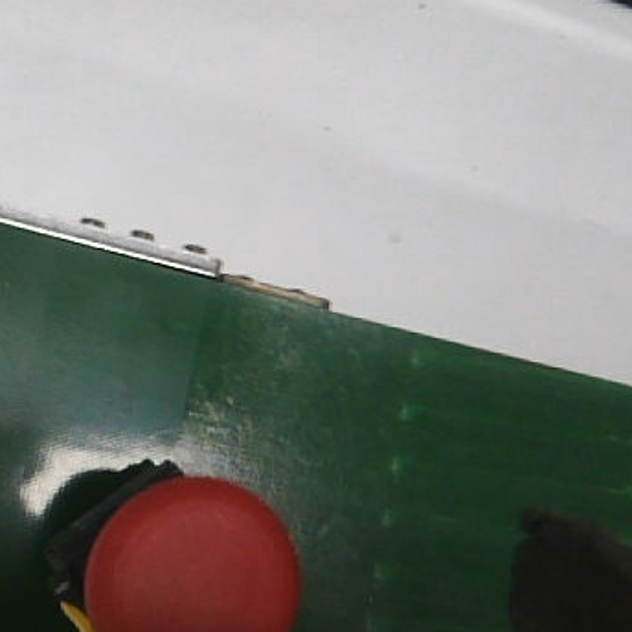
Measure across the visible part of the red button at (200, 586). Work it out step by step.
True span: about 4.0 cm
Opposite edges: (85, 586), (298, 586)
Apparent span = 298 - 85 = 213 px
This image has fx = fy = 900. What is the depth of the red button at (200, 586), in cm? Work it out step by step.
Distance = focal length * true span / apparent span = 900 * 4.0 / 213 = 16.9 cm
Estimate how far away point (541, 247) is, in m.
0.34
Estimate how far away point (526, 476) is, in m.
0.26
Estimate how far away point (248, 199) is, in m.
0.32
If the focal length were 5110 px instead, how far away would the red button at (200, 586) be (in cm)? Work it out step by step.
Distance = focal length * true span / apparent span = 5110 * 4.0 / 213 = 96.0 cm
